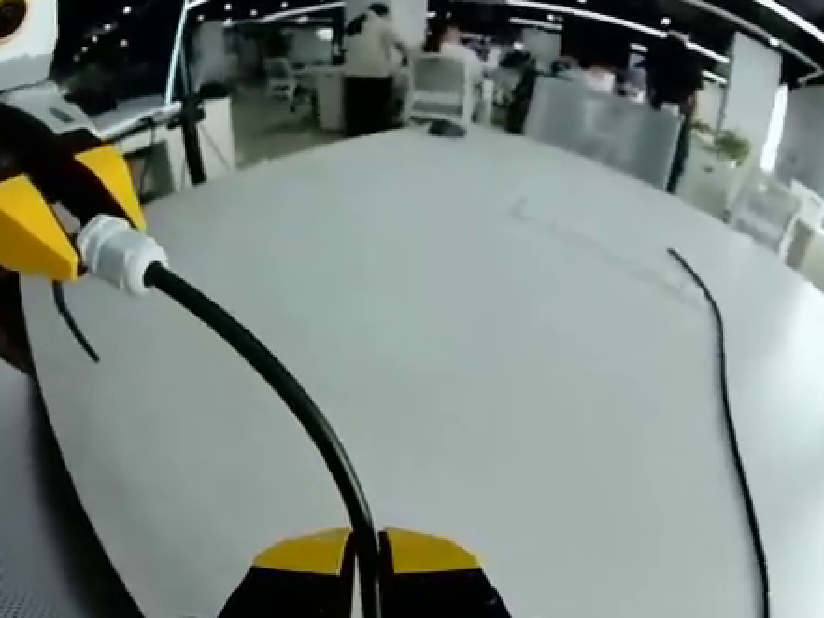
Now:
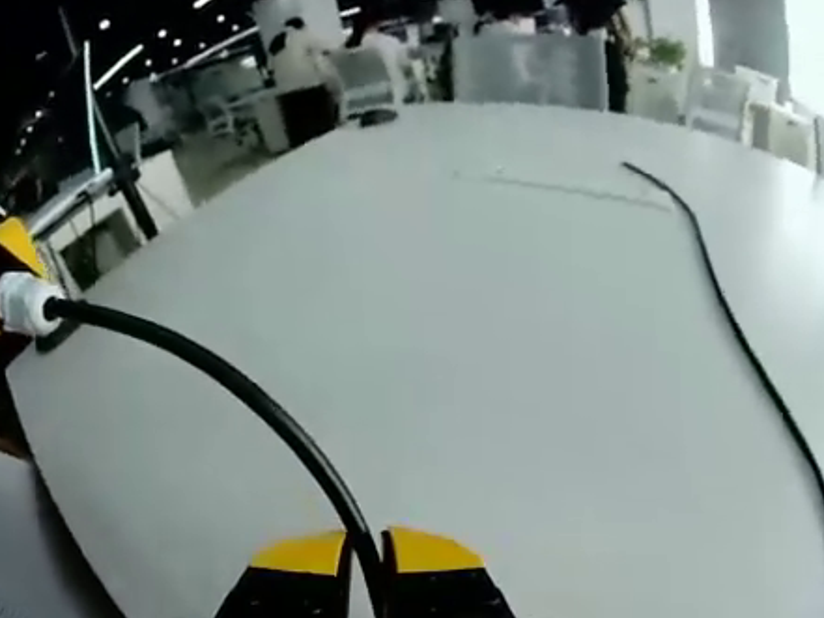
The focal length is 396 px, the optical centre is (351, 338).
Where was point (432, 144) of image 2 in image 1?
[491, 172]
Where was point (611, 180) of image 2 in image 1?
[651, 259]
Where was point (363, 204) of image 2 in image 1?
[416, 212]
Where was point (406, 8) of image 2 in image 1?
[493, 28]
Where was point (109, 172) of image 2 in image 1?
[178, 106]
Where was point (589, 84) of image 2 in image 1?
[653, 157]
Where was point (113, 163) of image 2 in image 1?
[182, 97]
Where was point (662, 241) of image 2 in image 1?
[682, 332]
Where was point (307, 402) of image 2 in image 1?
[333, 391]
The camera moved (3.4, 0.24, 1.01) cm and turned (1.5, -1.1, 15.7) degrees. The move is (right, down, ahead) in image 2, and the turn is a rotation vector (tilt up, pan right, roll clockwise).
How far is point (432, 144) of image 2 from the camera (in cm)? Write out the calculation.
In image 1: (491, 172)
Lens distortion: too large to triangulate
Depth by eye ~ 65.4 cm
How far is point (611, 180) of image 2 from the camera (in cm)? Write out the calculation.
In image 1: (651, 259)
Lens distortion: too large to triangulate
Depth by eye ~ 42.3 cm
